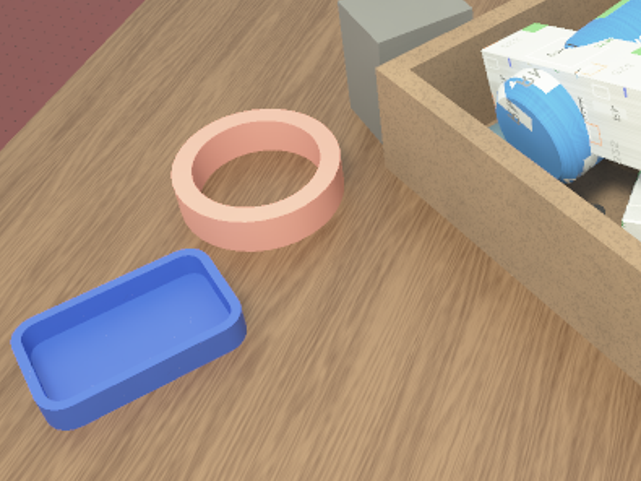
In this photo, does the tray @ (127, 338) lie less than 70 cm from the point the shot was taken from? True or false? true
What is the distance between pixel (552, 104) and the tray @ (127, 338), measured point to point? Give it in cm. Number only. 25
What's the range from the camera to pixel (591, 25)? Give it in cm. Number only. 50
